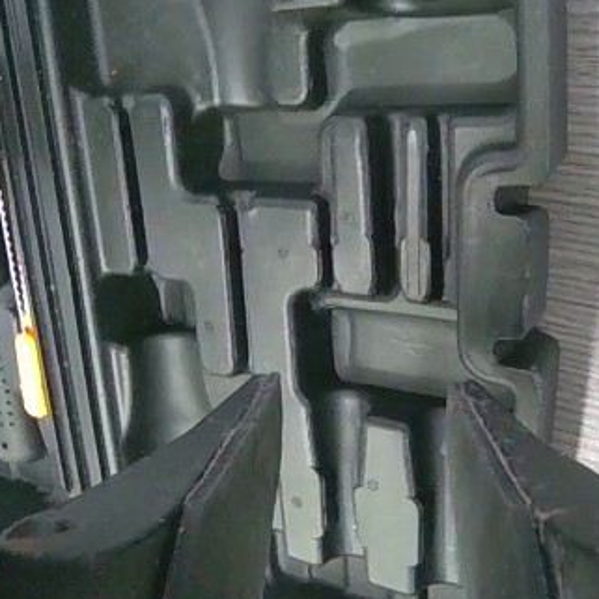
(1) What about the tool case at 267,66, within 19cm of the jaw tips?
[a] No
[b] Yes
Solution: b
